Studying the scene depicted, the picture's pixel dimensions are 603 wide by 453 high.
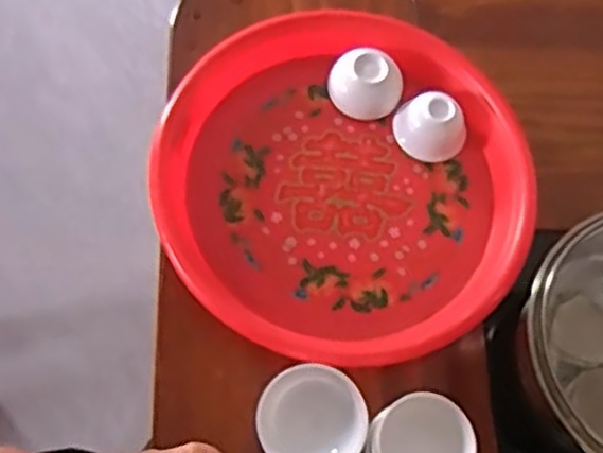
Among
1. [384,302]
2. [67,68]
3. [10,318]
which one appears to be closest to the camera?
[384,302]

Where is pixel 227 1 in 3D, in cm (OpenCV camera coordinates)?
(-5.8, -17.7, 61.7)

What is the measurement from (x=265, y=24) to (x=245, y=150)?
94 mm

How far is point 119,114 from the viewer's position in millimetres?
1315

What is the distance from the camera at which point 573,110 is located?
61.0 cm

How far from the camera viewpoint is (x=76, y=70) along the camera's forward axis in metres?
1.377

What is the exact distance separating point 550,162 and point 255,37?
236mm

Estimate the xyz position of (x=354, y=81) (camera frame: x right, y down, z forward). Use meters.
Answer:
(0.038, -0.105, 0.569)

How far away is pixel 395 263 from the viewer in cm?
54.2

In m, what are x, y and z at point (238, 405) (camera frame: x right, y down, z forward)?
(-0.040, 0.114, 0.504)

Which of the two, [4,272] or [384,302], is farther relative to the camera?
[4,272]

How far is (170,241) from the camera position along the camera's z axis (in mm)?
520

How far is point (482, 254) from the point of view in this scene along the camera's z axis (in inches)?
21.48

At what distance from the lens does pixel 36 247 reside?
1235 millimetres

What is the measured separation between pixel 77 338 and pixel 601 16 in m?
0.874

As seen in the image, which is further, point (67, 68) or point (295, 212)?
point (67, 68)

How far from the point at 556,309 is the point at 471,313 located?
2.33 inches

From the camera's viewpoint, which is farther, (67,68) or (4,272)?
(67,68)

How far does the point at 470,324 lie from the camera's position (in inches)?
19.89

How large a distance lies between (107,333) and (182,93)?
0.723m

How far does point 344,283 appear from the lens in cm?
53.3

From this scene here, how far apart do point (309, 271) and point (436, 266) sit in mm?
87

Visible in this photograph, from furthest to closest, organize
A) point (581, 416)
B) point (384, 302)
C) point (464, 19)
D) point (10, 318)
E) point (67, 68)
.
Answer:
point (67, 68), point (10, 318), point (464, 19), point (384, 302), point (581, 416)
